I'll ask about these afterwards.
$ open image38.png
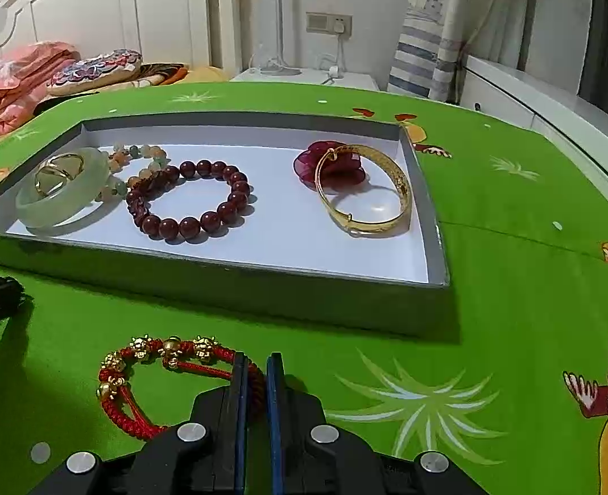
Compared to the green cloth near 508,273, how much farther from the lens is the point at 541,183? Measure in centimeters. 10.6
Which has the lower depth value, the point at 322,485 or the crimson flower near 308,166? point at 322,485
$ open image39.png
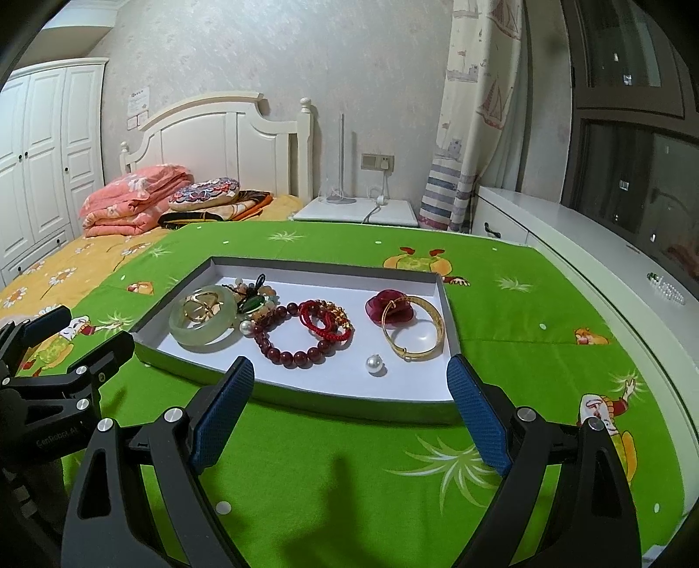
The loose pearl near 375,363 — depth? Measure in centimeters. 21.4
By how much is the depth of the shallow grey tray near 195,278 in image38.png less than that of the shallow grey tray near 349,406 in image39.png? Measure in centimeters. 2.7
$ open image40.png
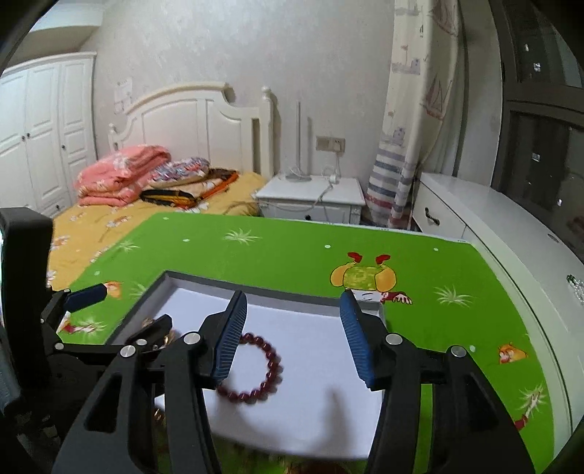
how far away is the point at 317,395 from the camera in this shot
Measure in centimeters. 17.5
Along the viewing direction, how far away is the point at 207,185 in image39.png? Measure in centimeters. 112.4
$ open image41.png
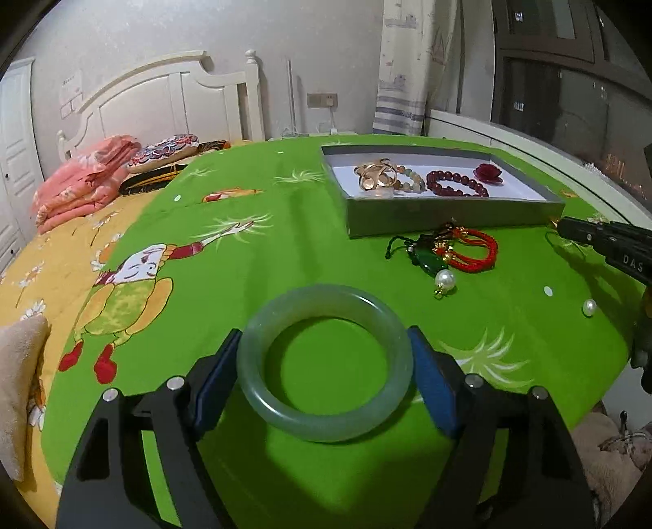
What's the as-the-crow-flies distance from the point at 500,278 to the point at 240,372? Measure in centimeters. 17.9
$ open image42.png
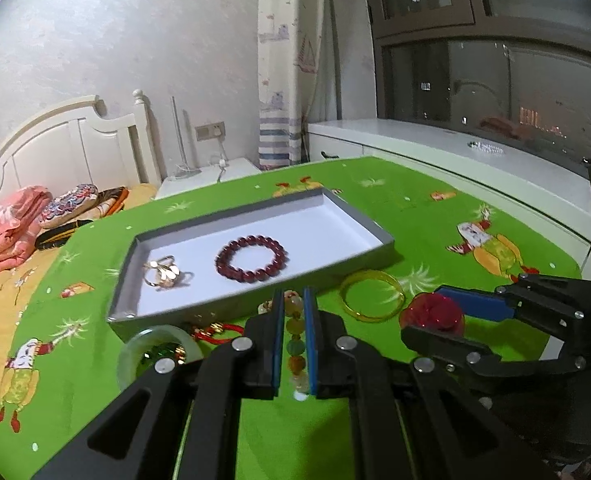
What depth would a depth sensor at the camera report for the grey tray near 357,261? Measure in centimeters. 23.2
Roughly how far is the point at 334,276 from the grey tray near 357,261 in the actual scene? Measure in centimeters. 2.6
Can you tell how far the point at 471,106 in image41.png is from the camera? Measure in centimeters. 86.7
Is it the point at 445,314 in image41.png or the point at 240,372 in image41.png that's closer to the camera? point at 240,372 in image41.png
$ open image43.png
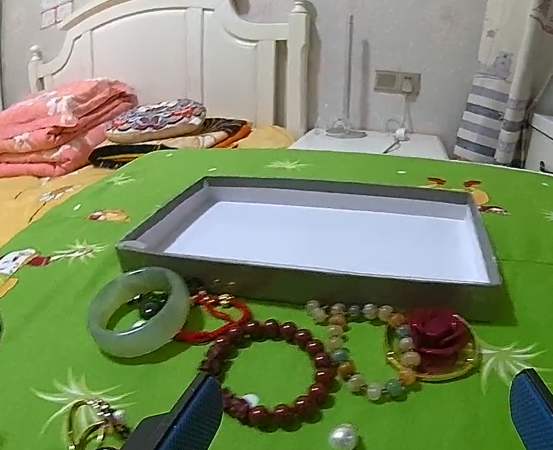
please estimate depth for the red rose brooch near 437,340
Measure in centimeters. 20.9
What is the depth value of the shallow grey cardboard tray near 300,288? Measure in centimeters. 27.0
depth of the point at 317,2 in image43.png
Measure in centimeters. 139.3
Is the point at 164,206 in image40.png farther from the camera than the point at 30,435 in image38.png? yes
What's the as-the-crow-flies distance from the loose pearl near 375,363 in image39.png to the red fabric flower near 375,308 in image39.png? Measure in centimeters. 6.4
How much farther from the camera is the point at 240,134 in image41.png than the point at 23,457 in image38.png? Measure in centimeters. 114.5
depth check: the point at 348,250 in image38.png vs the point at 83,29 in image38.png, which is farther point at 83,29 in image38.png
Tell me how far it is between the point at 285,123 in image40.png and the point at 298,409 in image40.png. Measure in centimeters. 137.3
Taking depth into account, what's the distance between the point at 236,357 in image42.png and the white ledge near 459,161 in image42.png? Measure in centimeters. 51.0
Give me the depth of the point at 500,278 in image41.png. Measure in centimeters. 15.4
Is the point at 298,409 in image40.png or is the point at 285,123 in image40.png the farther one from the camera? point at 285,123 in image40.png
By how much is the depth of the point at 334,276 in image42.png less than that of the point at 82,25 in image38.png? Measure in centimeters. 91.3
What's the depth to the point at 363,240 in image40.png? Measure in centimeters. 41.3
